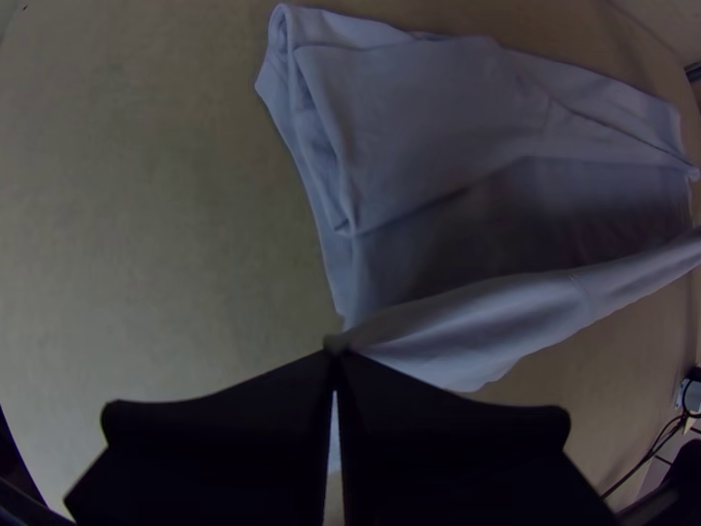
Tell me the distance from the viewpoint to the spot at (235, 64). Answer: 201 mm
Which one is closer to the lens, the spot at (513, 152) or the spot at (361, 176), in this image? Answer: the spot at (361, 176)
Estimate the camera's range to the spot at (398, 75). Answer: 205 mm
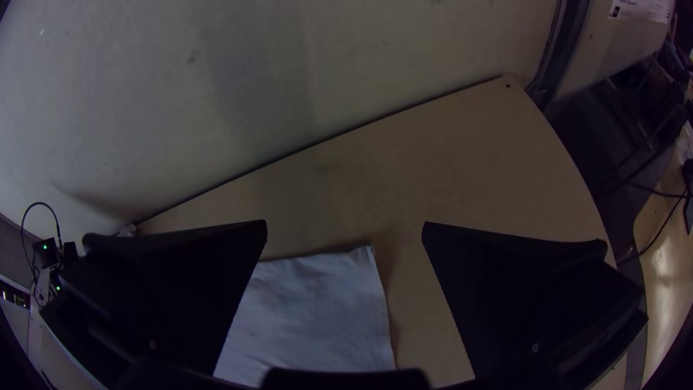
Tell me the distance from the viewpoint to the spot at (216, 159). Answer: 328 mm
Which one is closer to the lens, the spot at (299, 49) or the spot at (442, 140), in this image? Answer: the spot at (299, 49)
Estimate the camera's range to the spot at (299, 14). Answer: 194 mm
